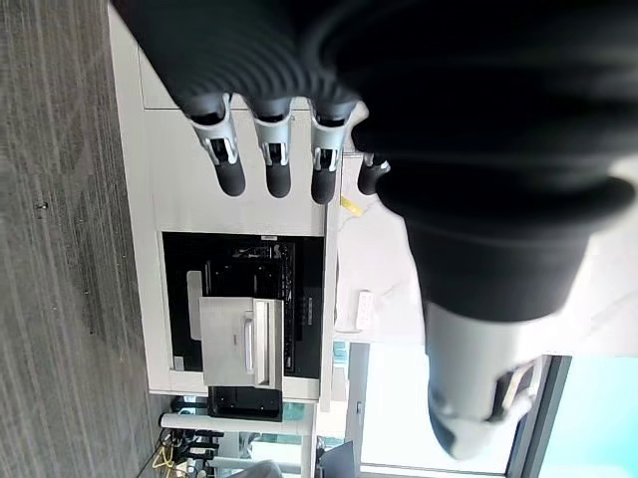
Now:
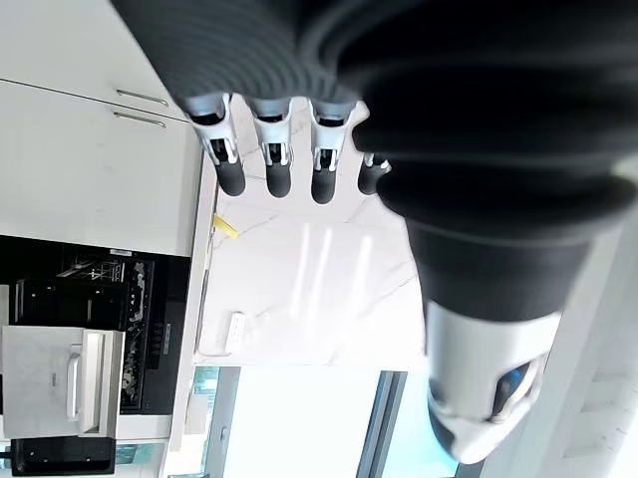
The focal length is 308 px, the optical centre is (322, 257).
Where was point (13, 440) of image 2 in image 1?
[209, 387]
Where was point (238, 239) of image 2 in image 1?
[361, 218]
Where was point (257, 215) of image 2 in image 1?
hidden
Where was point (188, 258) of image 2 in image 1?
[322, 238]
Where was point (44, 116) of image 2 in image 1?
hidden
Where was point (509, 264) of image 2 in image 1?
on the gripper
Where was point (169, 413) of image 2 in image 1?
[317, 377]
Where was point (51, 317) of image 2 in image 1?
[230, 289]
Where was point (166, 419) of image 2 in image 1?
[315, 383]
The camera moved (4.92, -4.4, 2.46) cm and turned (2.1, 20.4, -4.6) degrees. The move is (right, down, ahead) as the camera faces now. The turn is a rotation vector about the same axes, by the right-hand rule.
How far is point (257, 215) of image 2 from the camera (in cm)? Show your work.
In image 1: hidden, so can't triangulate
Depth ≈ 136.7 cm
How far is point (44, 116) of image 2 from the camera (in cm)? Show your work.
In image 1: hidden, so can't triangulate
Depth ≈ 73.8 cm
